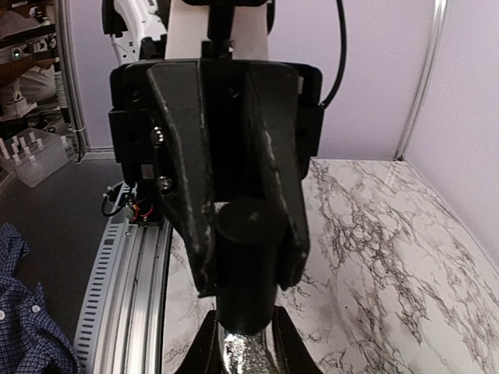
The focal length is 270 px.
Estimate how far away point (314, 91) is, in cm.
12.5
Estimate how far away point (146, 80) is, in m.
0.091
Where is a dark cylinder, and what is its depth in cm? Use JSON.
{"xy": [252, 226], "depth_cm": 5.2}
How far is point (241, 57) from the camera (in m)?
0.120
